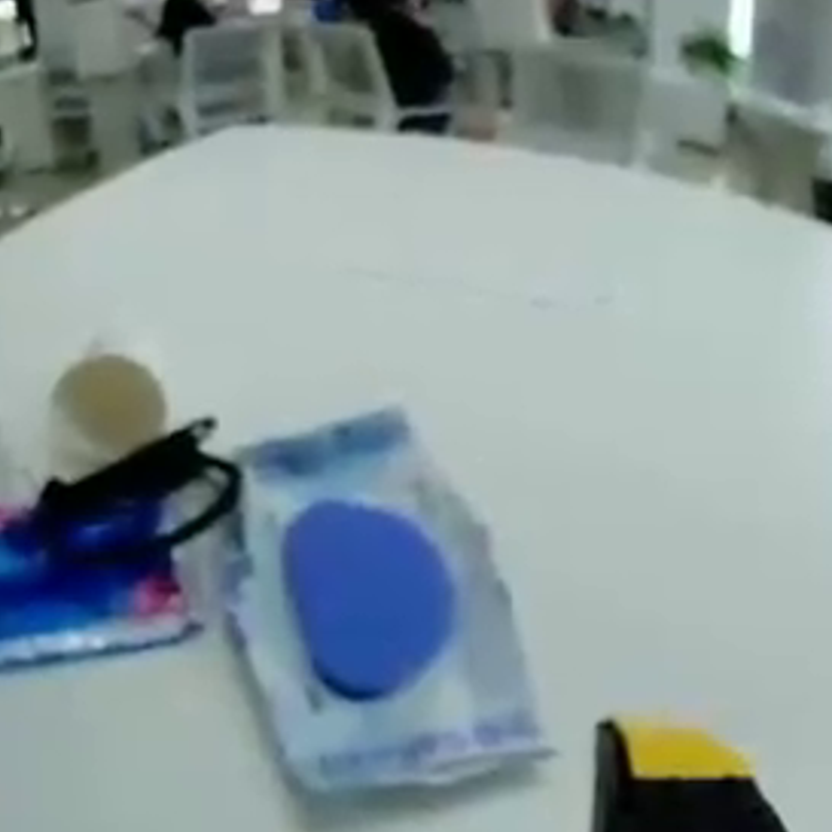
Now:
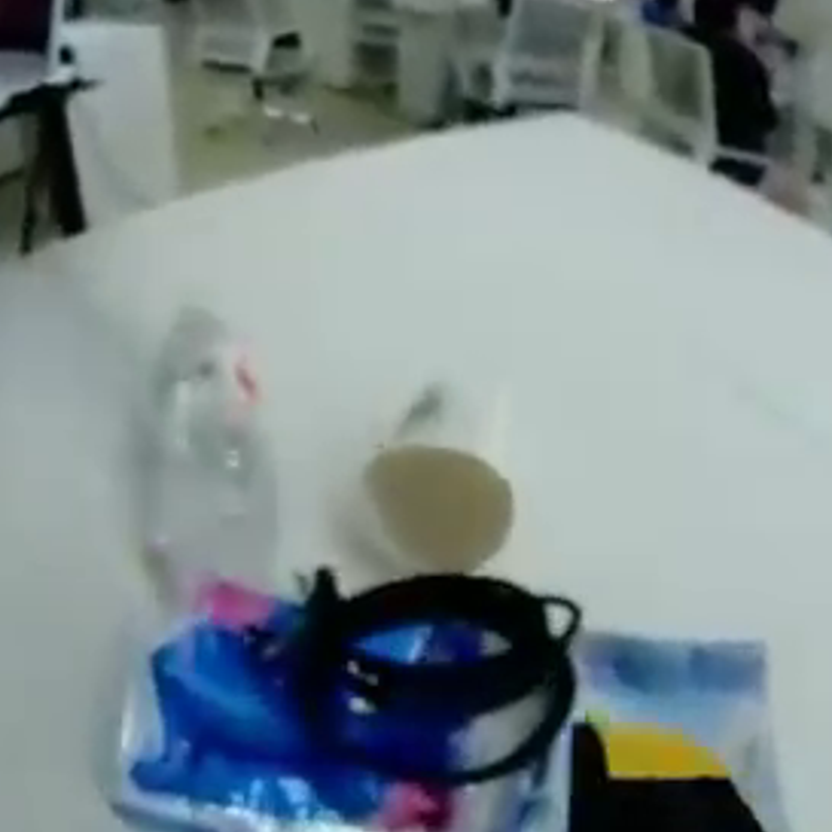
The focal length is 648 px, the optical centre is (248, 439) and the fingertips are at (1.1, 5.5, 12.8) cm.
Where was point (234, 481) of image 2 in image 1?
out of view
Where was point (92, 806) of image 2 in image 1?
out of view
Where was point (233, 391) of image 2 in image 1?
out of view
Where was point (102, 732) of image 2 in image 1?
out of view
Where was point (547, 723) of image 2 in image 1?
[222, 500]
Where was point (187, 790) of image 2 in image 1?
out of view
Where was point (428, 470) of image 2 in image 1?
[89, 377]
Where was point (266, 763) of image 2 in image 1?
[42, 598]
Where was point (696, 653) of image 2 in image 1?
[339, 431]
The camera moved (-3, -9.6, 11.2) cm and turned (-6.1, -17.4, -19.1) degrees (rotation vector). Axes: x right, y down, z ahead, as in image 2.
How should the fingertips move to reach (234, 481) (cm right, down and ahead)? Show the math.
In image 1: out of view, so can't triangulate
Estimated depth ≈ 33.5 cm
Right of the camera = (x - centre x) × depth / focal length = (234 - 248) × 33.5 / 648 = -0.7 cm
Down from the camera = (y - centre y) × depth / focal length = (481 - 439) × 33.5 / 648 = 2.2 cm
Offset = (right, down, depth) - fingertips = (-0.7, 2.2, 33.5) - (1.1, 5.5, 12.8) = (-1.8, -3.3, 20.7) cm
Between the fingers? no
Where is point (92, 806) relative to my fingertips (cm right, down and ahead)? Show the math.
In image 1: out of view, so can't triangulate
Estimated depth ≈ 21.4 cm
Right of the camera ≈ -5.9 cm
Down from the camera ≈ 14.0 cm
Offset = (right, down, depth) - fingertips = (-5.9, 14.0, 21.4) - (1.1, 5.5, 12.8) = (-7.0, 8.5, 8.6) cm
Between the fingers? no
